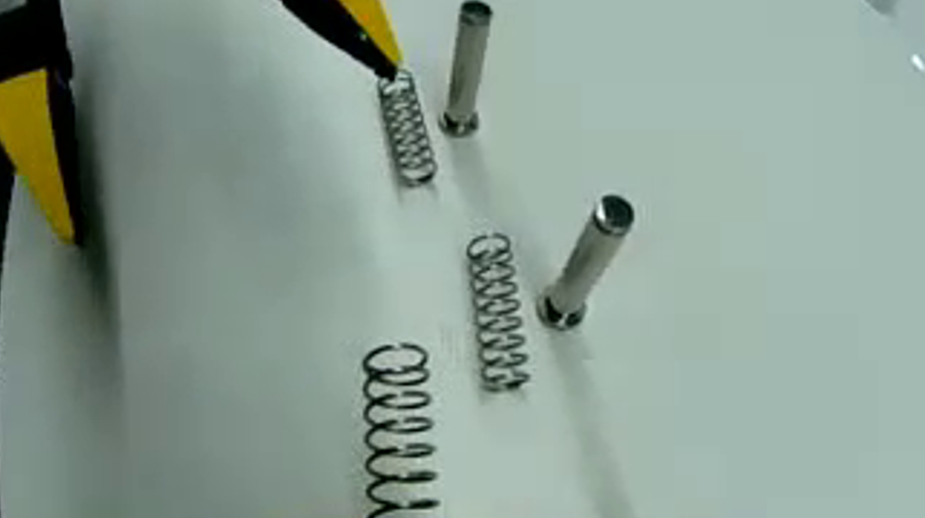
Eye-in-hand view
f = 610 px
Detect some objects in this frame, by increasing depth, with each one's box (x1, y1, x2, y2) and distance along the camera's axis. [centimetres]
- metal pin: [539, 196, 634, 331]; 15.4 cm
- metal pin: [441, 0, 493, 138]; 23.9 cm

